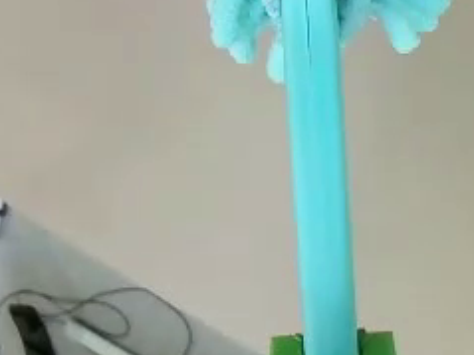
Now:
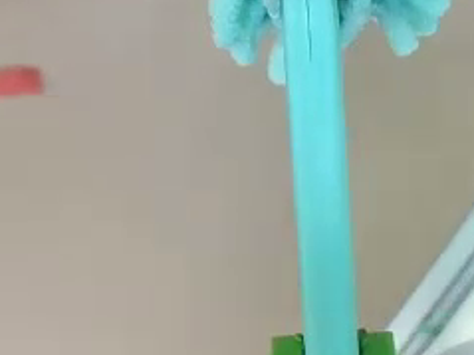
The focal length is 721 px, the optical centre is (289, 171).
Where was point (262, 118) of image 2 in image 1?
out of view
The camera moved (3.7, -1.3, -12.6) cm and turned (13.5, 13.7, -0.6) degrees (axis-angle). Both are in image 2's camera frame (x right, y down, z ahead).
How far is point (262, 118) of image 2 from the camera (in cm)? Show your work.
Match in image 1: out of view, so can't triangulate
Estimated depth ≈ 50.0 cm
